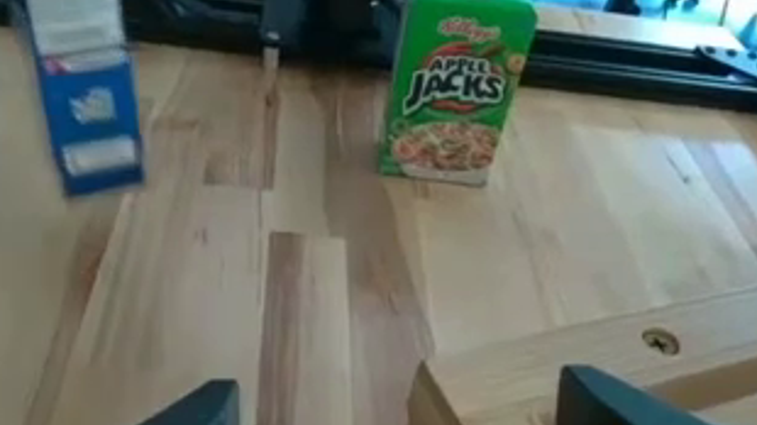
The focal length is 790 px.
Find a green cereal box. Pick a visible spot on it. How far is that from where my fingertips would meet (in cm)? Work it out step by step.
Where the fingertips would meet: pixel (407, 397), depth ≈ 10.9 cm
Green cereal box: pixel (470, 18), depth ≈ 45.2 cm
Ahead = object depth - fingertip depth = 45.2 - 10.9 = 34.3 cm
Right of the fingertips ≈ 6.9 cm
Down from the fingertips ≈ -15.8 cm
Straight-line distance = √(ahead² + right² + down²) = √(34.3² + 6.9² + (-15.8)²) = 38.4 cm
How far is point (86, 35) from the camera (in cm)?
35.8
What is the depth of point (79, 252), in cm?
42.5
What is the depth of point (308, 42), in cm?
61.6
